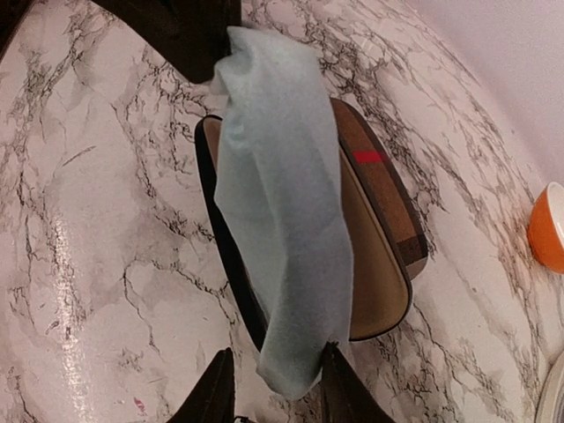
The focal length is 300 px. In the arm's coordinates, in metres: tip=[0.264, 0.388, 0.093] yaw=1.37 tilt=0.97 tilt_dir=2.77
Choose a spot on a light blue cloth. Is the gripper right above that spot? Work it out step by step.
Light blue cloth: pixel (278, 175)
Spot straight below the gripper: (278, 363)
Gap right in the picture ≈ -0.013 m
Gap up in the picture ≈ 0.036 m
Picture right, in the arm's axes = (cos(yaw), sin(yaw)) = (cos(1.37), sin(1.37)) = (0.199, 0.980)
Picture up, in the arm's axes = (-sin(yaw), cos(yaw)) = (-0.980, 0.199)
Move = gap right × picture right + gap up × picture up = -0.013 × (0.199, 0.980) + 0.036 × (-0.980, 0.199) = (-0.038, -0.006) m
Goal = tip + move = (0.264, 0.388) + (-0.038, -0.006) = (0.226, 0.382) m
Length of the move = √((-0.038)² + (-0.006)²) = 0.038 m
Lined up (within 0.02 m)? 0.038 ≥ 0.02, so no
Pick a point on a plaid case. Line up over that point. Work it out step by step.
Plaid case: pixel (384, 189)
Spot straight below the gripper: (278, 363)
Gap right in the picture ≈ 0.087 m
Gap up in the picture ≈ 0.106 m
Picture right, in the arm's axes = (cos(yaw), sin(yaw)) = (cos(1.37), sin(1.37)) = (0.199, 0.980)
Picture up, in the arm's axes = (-sin(yaw), cos(yaw)) = (-0.980, 0.199)
Move = gap right × picture right + gap up × picture up = 0.087 × (0.199, 0.980) + 0.106 × (-0.980, 0.199) = (-0.087, 0.106) m
Goal = tip + move = (0.264, 0.388) + (-0.087, 0.106) = (0.177, 0.494) m
Length of the move = √((-0.087)² + 0.106²) = 0.137 m
Lined up before the move (within 0.02 m)? 0.137 ≥ 0.02, so no
